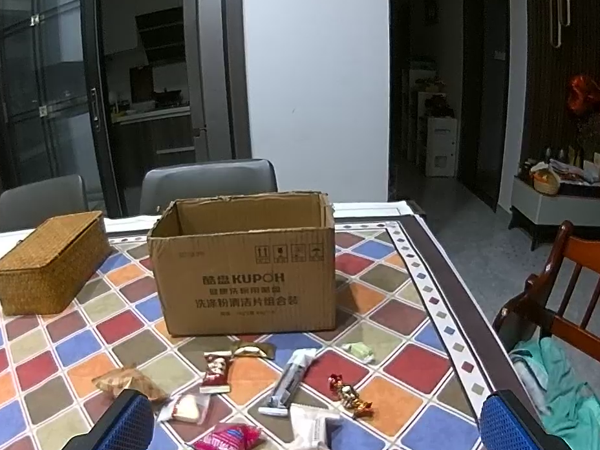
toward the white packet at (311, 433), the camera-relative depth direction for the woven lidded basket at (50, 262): closer
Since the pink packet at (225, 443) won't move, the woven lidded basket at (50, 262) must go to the right in the image to meet it.
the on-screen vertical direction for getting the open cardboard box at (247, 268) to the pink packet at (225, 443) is down
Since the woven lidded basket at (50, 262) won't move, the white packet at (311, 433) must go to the left in the image to meet it.
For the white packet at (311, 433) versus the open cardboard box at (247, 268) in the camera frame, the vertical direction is down.
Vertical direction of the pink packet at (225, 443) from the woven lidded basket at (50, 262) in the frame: down
